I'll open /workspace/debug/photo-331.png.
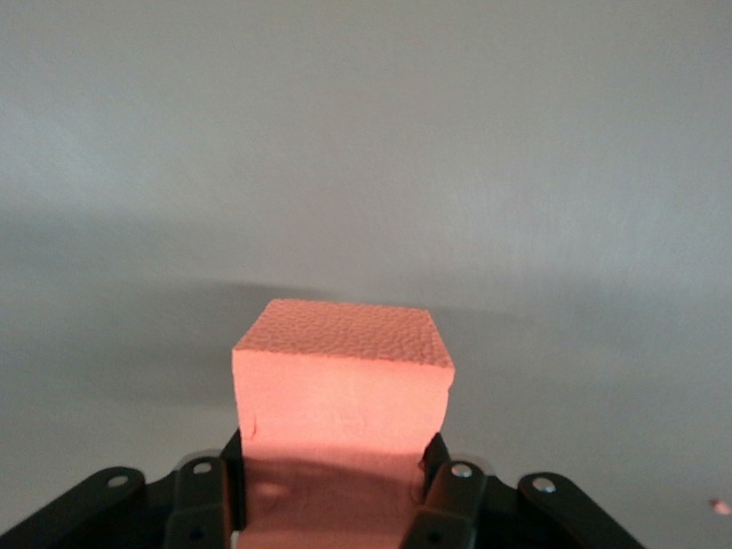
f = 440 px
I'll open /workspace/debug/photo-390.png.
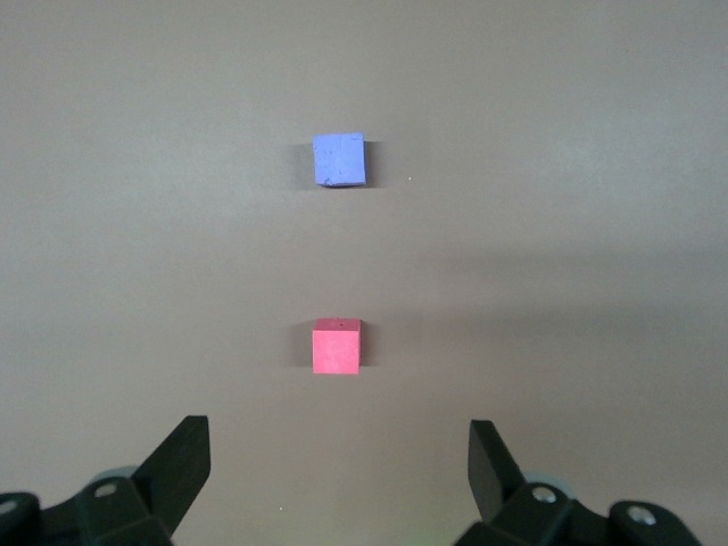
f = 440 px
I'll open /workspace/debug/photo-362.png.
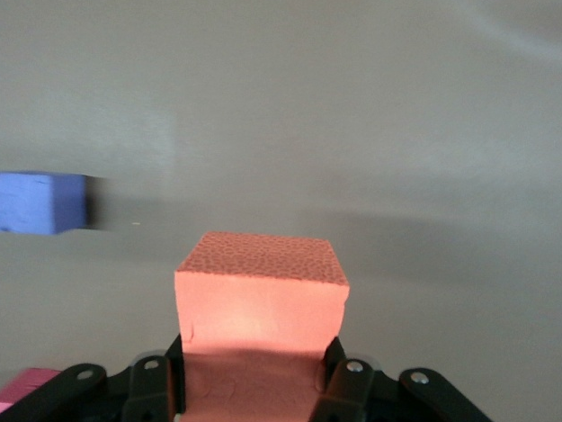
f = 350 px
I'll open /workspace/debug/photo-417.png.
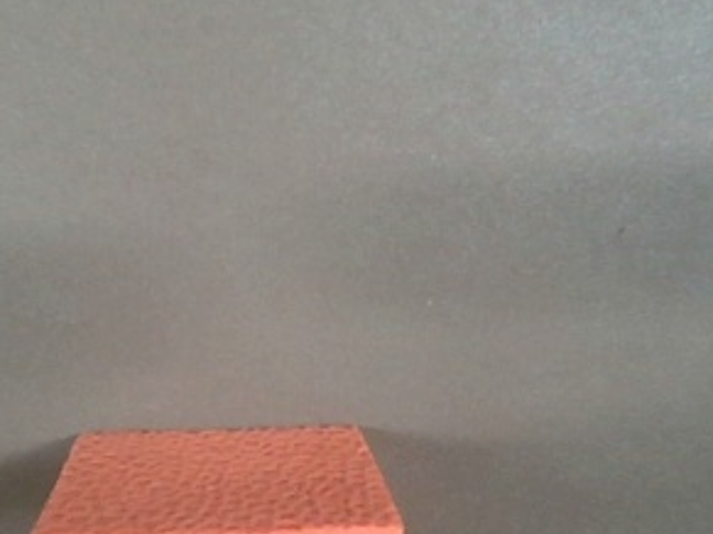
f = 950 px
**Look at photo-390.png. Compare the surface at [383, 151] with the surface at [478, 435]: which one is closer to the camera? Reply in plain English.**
Weighing the surface at [383, 151] against the surface at [478, 435] for camera distance, the nearer is the surface at [478, 435].

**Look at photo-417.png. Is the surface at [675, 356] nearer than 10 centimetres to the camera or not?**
no

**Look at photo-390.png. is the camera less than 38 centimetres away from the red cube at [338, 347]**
no

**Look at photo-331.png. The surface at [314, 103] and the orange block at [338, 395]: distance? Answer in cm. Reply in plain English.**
The distance of the surface at [314, 103] from the orange block at [338, 395] is about 17.6 centimetres.

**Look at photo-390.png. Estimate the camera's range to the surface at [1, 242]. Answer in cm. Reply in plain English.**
The z-distance from the camera to the surface at [1, 242] is 61.5 centimetres.

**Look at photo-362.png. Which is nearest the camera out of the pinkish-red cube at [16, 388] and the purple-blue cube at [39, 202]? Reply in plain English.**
Of the purple-blue cube at [39, 202] and the pinkish-red cube at [16, 388], the one nearer the lens is the purple-blue cube.

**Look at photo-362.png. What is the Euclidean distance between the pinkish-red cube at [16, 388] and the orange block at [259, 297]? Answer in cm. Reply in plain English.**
The Euclidean distance from the pinkish-red cube at [16, 388] to the orange block at [259, 297] measures 42.6 centimetres.

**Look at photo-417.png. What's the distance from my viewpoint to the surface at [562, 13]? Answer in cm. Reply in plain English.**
Seen from the camera, the surface at [562, 13] lies at a depth of 19.7 centimetres.

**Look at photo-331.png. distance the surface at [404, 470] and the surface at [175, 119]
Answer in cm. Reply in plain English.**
From the surface at [404, 470] to the surface at [175, 119] it is 21.5 centimetres.

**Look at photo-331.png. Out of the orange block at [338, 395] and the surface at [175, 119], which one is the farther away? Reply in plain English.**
As for the orange block at [338, 395] and the surface at [175, 119], the farther away is the surface at [175, 119].

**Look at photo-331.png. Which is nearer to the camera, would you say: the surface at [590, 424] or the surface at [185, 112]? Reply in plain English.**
Of the surface at [590, 424] and the surface at [185, 112], the camera is closer to the surface at [185, 112].

